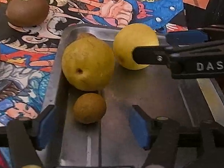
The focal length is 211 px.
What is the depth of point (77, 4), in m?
0.405
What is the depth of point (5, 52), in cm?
24.9
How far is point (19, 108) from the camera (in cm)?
18.0
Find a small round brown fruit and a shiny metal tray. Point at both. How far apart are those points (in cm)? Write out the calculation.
Small round brown fruit: pixel (89, 107), depth ≈ 18.0 cm
Shiny metal tray: pixel (147, 89), depth ≈ 24.0 cm
Gap in the image plane ≈ 6.8 cm
Depth gap = 24.0 - 18.0 = 6.0 cm
Total distance = √(gap in the image plane² + depth gap²) = √(6.8² + 6.0²) = 9.1 cm
